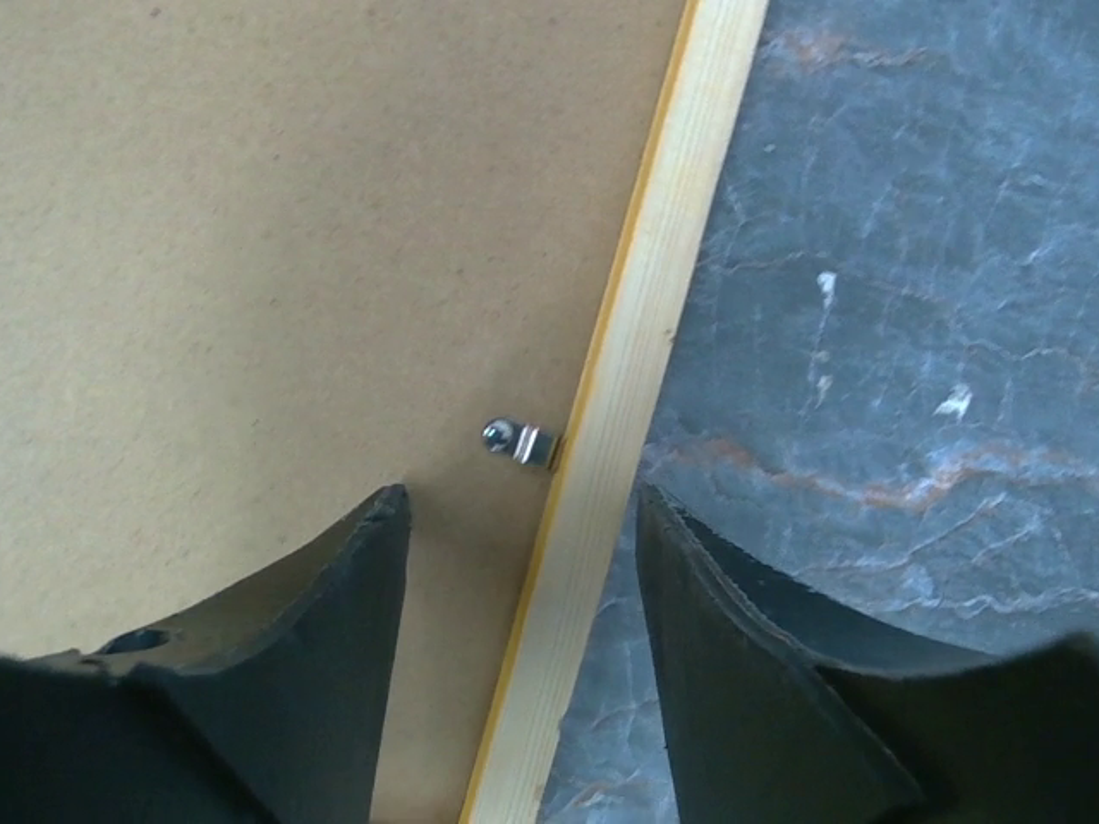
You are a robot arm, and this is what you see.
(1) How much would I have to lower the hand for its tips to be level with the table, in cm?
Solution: 1.5
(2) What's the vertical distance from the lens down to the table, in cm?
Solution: 16.0
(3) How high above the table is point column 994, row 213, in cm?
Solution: 0.0
